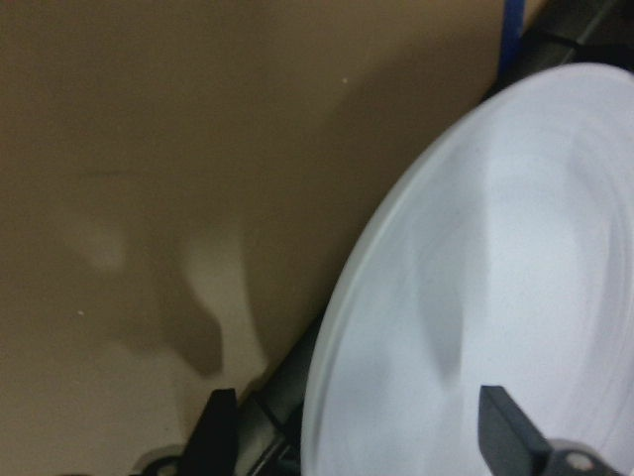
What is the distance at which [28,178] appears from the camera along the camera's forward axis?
4.71 inches

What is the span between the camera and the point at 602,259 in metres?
0.201

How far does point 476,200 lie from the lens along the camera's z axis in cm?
15.4

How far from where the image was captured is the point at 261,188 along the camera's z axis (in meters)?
0.147

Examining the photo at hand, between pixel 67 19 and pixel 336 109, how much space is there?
0.077m

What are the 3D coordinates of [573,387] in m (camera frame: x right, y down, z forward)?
(0.118, 0.068, 0.213)

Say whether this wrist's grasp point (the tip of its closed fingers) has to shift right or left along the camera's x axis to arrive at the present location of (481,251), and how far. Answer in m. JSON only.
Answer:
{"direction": "right", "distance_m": 0.046}

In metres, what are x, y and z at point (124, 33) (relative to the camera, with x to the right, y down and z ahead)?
(-0.050, -0.053, 0.118)

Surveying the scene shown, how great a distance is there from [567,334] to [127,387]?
0.600ft

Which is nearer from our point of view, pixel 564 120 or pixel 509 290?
pixel 564 120

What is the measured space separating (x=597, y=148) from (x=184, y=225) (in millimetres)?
149

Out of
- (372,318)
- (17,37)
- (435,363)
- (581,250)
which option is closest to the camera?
(17,37)

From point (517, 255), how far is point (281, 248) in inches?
3.59

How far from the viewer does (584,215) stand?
186mm

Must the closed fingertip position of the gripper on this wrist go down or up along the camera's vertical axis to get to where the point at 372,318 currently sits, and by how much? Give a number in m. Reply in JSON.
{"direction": "up", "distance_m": 0.033}

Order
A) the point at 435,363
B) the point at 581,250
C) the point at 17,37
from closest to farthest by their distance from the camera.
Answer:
the point at 17,37
the point at 435,363
the point at 581,250

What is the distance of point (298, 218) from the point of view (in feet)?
0.513

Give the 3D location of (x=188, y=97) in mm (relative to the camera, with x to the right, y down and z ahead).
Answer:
(-37, -40, 129)

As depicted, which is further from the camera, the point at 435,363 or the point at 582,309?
the point at 582,309

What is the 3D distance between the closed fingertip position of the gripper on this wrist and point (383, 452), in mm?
22

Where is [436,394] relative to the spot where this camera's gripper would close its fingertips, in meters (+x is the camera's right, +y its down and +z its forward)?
(0.032, 0.001, 0.015)

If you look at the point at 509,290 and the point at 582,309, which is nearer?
the point at 509,290

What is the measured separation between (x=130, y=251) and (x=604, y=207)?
0.182 meters

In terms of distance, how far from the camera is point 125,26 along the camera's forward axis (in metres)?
0.117

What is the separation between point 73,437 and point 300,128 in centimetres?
12.4

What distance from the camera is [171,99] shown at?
0.419ft

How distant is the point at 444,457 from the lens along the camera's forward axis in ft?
0.605
